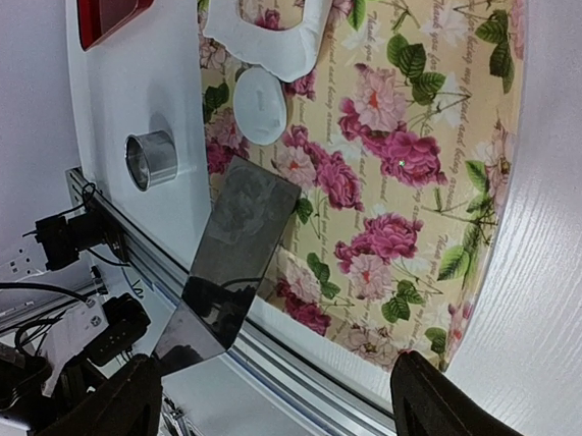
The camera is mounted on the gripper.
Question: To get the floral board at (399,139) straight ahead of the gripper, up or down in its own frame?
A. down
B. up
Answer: B.

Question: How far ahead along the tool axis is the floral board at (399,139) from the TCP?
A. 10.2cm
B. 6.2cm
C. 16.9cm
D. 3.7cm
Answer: A.

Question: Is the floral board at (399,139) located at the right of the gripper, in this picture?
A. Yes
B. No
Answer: A.

